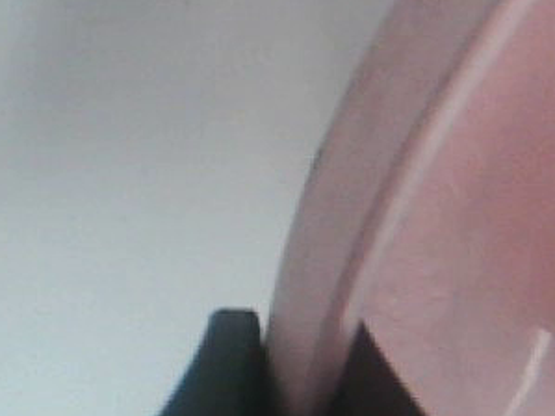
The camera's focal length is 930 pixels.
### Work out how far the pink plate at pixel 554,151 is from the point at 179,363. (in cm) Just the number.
13.4

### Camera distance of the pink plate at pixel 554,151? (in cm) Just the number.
11.6

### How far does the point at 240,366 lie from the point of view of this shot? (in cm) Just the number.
10.0

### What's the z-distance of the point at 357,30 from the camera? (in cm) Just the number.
22.1

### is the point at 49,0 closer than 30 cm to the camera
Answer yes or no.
yes

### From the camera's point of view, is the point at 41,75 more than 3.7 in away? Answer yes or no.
yes

